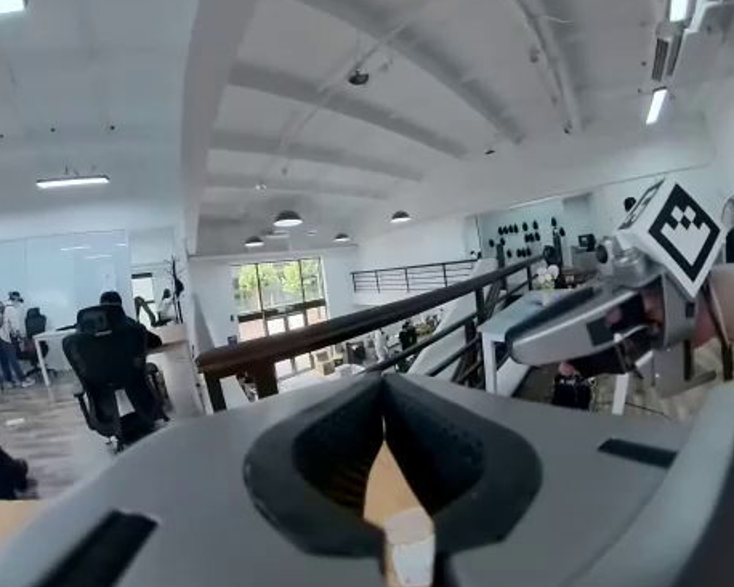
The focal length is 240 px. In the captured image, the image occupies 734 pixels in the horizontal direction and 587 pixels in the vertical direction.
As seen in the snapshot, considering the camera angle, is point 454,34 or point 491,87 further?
point 491,87

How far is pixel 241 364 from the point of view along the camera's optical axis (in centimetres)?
65.1

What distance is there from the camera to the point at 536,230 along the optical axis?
5.116 m

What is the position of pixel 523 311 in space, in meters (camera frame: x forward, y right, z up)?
(1.472, 1.047, -0.153)

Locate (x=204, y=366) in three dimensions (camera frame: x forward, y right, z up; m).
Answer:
(0.589, -0.433, -0.207)

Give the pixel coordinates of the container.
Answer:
[411, 542]

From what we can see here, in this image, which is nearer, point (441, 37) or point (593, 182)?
point (441, 37)

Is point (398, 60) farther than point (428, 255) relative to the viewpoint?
No

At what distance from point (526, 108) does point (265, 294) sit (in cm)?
784.0

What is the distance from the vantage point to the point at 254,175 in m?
4.855

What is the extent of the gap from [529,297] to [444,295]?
37.99 inches

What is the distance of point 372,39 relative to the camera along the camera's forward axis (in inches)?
70.73

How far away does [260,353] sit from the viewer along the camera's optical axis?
0.686m

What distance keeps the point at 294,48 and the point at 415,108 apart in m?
2.247

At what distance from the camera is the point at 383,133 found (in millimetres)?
4062

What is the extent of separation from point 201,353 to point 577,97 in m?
5.423

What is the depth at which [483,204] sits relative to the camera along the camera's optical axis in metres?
5.175

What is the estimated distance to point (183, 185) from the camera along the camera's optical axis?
6.177ft
